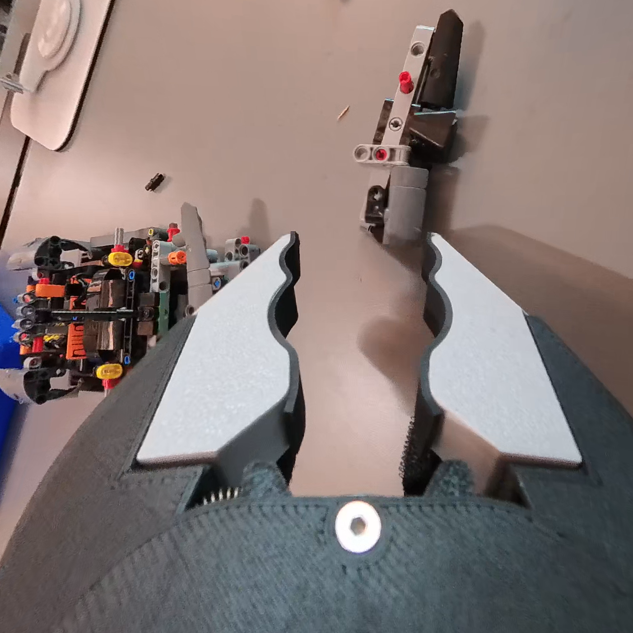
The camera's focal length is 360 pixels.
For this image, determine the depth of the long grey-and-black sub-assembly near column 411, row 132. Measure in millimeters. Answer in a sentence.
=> From where the picture was taken, the long grey-and-black sub-assembly near column 411, row 132 is about 136 millimeters away.
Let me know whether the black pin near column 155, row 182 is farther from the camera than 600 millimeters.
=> no
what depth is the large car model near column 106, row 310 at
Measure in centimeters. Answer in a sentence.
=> Looking through the camera, the large car model near column 106, row 310 is about 21.4 centimeters away.
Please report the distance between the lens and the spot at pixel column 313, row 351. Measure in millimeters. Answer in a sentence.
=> In camera coordinates, the spot at pixel column 313, row 351 has a depth of 193 millimeters.
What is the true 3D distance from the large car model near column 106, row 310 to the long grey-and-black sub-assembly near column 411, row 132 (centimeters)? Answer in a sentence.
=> The distance of the large car model near column 106, row 310 from the long grey-and-black sub-assembly near column 411, row 132 is about 18.3 centimeters.
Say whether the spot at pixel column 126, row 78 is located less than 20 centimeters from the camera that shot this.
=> no
